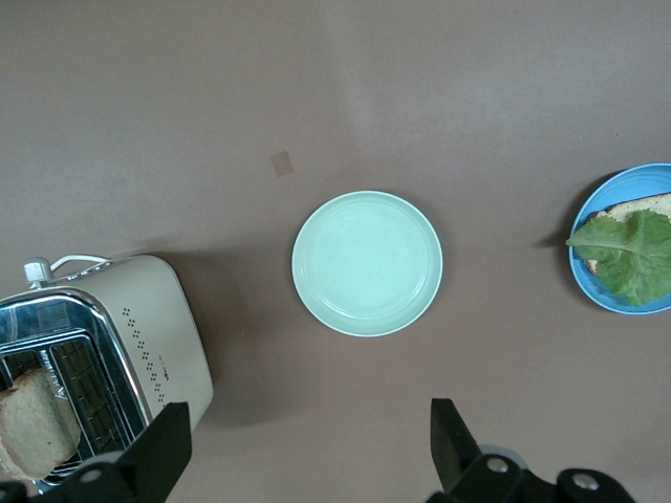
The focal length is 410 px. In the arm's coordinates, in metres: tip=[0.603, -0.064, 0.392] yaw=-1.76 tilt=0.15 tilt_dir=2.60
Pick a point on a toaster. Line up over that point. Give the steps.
Toaster: at (158, 335)
Where the gripper would land: (345, 236)
Gap right in the picture ≈ -0.219 m
Gap up in the picture ≈ -0.096 m
Picture right, in the arm's axes = (cos(yaw), sin(yaw)) = (cos(-1.76), sin(-1.76)) = (-0.188, -0.982)
Picture up, in the arm's axes = (-sin(yaw), cos(yaw)) = (0.982, -0.188)
Move = gap right · picture right + gap up · picture up = -0.219 · (-0.188, -0.982) + (-0.096) · (0.982, -0.188) = (-0.053, 0.233) m
Target = tip + move = (0.603, -0.064) + (-0.053, 0.233) = (0.550, 0.169) m
Length of the move = √((-0.053)² + 0.233²) = 0.239 m
Lined up to begin with (within 0.02 m)? 0.239 ≥ 0.02, so no
